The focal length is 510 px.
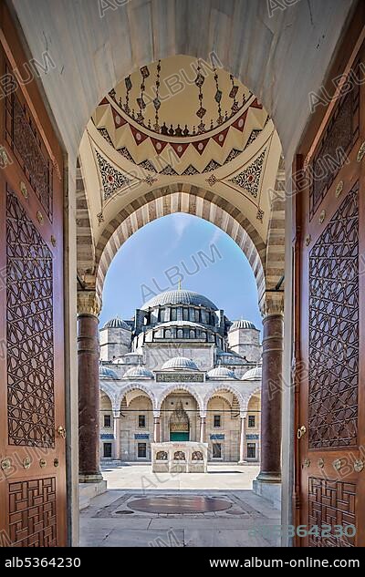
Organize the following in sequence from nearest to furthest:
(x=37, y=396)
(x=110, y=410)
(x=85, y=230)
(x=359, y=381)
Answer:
1. (x=359, y=381)
2. (x=37, y=396)
3. (x=85, y=230)
4. (x=110, y=410)

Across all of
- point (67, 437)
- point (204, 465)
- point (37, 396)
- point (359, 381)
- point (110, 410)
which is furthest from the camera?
point (110, 410)

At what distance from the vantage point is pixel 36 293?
2.52 m

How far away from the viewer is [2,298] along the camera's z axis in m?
2.03

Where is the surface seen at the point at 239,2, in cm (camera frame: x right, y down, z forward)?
(32, -163, 287)

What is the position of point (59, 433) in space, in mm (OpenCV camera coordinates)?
(-684, 809, 2818)

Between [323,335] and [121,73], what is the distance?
7.45ft

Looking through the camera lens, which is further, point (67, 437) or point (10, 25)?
point (67, 437)

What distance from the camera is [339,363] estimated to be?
228 centimetres

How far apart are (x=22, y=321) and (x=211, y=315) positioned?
123 feet

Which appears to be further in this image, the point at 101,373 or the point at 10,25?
the point at 101,373

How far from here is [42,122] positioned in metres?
2.72

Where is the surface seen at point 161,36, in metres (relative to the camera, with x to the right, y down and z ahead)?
(-0.14, -1.71, 3.44)

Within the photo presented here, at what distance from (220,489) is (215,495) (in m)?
1.79

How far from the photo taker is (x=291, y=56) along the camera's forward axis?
9.53 feet

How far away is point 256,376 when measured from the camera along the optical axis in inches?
1194

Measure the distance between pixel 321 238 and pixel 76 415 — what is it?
1.82 m

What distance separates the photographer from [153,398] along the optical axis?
3028 cm

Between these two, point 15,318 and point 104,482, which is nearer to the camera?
point 15,318

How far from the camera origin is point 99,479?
313 inches

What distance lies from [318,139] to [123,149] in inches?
209

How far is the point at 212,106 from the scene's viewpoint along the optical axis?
25.0ft

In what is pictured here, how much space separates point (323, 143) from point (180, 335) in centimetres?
3265
